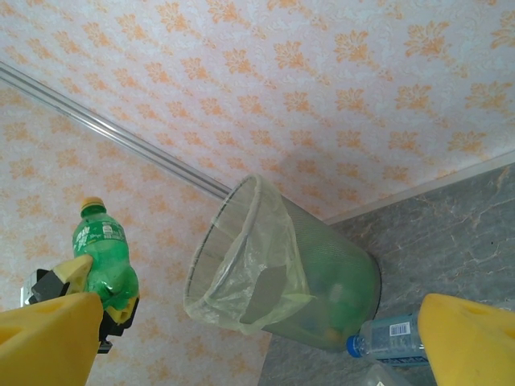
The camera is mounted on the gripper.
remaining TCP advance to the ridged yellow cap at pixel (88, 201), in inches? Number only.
12.1
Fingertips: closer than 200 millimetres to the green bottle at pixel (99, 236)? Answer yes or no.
no
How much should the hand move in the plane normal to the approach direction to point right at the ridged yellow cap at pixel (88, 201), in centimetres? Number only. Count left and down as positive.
(+23.4, +12.7)
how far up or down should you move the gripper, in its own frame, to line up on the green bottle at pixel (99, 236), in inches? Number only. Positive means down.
+5.7
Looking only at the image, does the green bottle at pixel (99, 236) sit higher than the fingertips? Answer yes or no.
yes
